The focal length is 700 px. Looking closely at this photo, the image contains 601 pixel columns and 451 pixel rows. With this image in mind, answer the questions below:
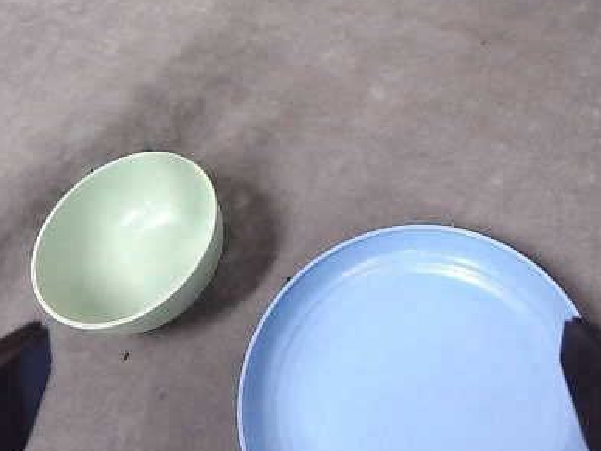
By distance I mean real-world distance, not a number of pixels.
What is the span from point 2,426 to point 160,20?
62.6cm

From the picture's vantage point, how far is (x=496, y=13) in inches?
21.72

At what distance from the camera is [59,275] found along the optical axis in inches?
20.10

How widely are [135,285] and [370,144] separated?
0.663 feet

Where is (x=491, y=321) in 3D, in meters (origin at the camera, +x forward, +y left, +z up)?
(0.420, -0.114, -0.057)

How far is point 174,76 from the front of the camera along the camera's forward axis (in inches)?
24.91

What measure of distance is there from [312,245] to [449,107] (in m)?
0.148

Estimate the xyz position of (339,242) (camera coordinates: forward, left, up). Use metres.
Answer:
(0.485, -0.027, -0.012)

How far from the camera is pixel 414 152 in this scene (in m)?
0.505

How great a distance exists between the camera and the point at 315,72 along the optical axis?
1.902ft

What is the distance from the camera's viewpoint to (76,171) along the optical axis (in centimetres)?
60.6

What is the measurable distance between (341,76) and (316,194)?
0.382ft

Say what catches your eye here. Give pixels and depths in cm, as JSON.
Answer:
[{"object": "bowl", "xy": [129, 240], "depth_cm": 53.6}, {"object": "plate", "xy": [418, 386], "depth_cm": 41.2}]

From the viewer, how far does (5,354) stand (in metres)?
0.110

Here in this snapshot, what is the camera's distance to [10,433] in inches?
4.39

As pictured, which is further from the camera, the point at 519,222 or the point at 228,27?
the point at 228,27

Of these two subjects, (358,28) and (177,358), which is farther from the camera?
(358,28)

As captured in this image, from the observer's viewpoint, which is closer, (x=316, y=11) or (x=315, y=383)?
(x=315, y=383)
